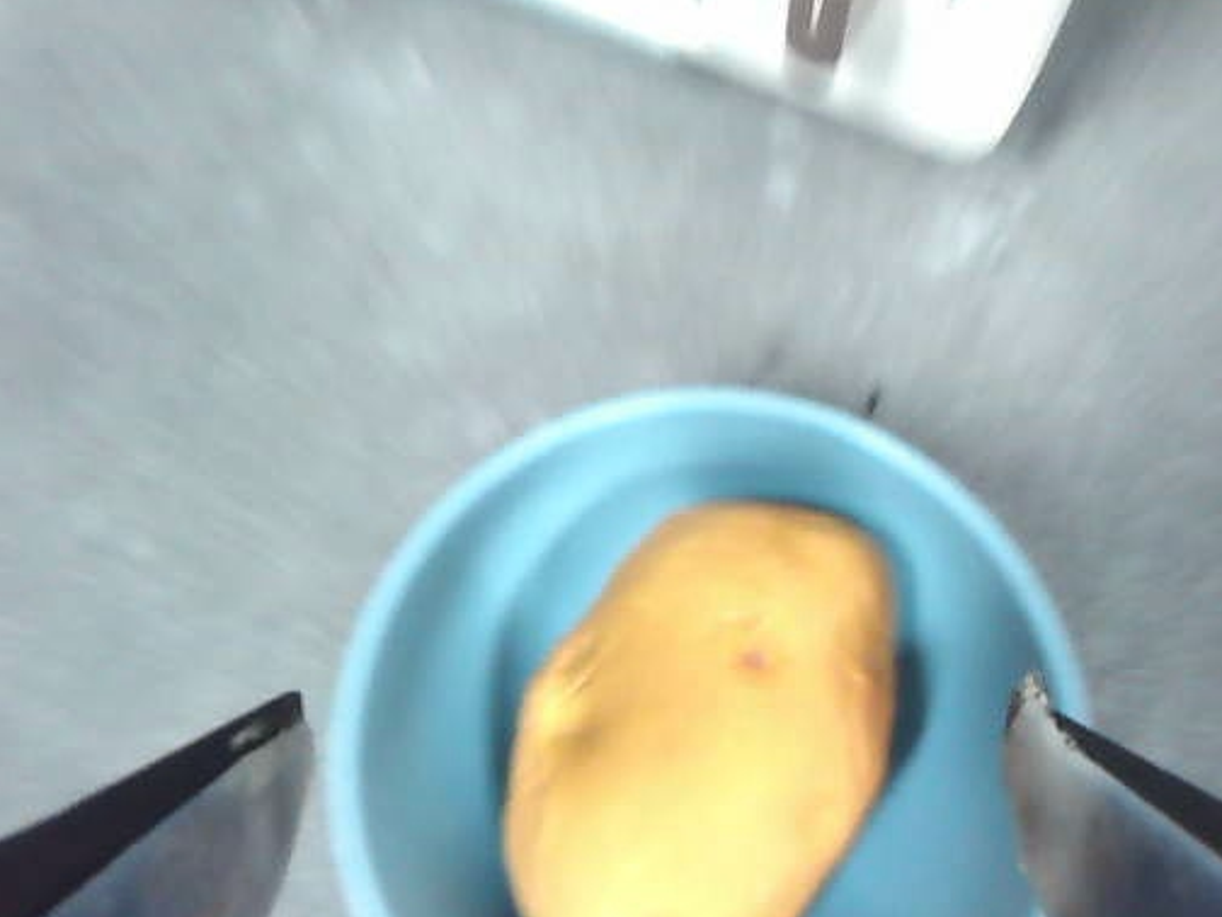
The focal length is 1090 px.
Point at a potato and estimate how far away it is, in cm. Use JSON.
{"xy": [706, 726], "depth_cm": 17.7}
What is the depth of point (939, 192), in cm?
25.3
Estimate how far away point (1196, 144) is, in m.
0.250
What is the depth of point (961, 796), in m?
0.202
